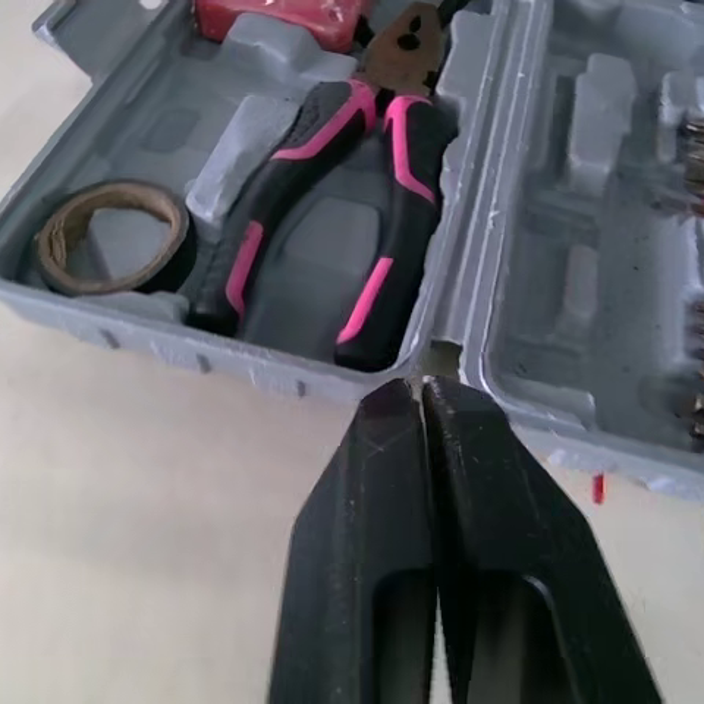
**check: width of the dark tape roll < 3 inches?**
Yes

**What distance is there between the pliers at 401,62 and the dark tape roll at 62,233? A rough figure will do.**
It's about 5 inches.

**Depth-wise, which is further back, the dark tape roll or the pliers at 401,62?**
I think the pliers.

